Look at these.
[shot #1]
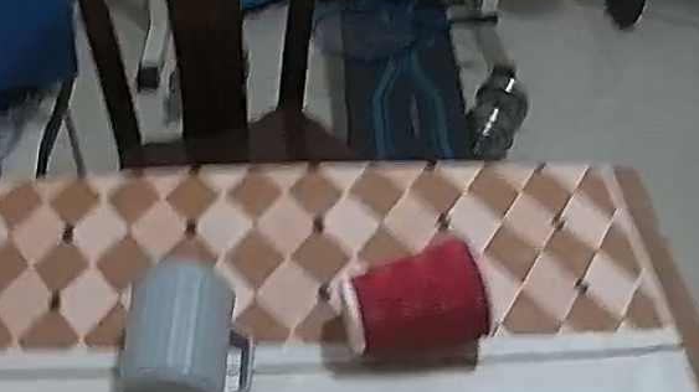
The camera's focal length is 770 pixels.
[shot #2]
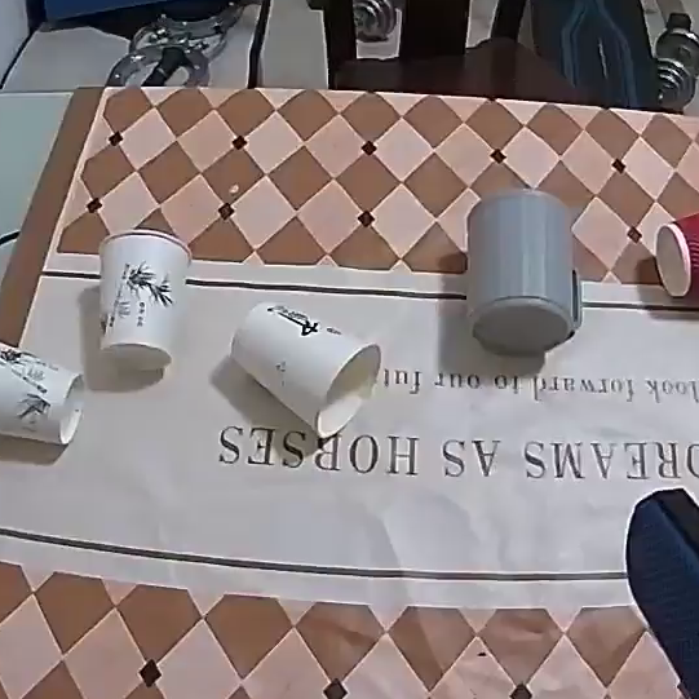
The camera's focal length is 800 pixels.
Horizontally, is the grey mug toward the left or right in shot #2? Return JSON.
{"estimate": "right"}
